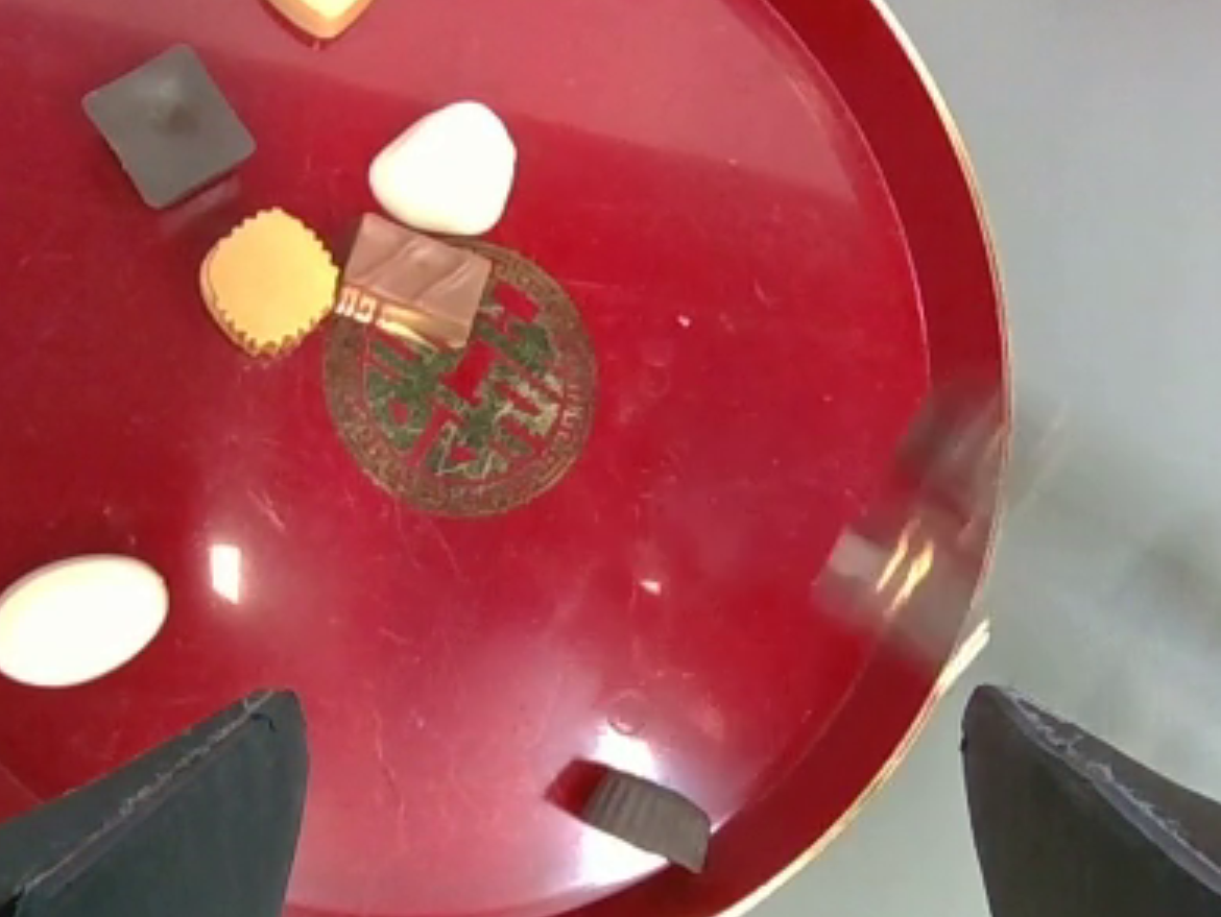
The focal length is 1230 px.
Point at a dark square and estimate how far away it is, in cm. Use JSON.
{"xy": [164, 120], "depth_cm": 26.4}
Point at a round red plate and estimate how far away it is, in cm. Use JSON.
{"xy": [521, 561], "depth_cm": 31.3}
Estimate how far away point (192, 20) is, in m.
0.284
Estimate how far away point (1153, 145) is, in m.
0.398
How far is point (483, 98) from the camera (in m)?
0.310
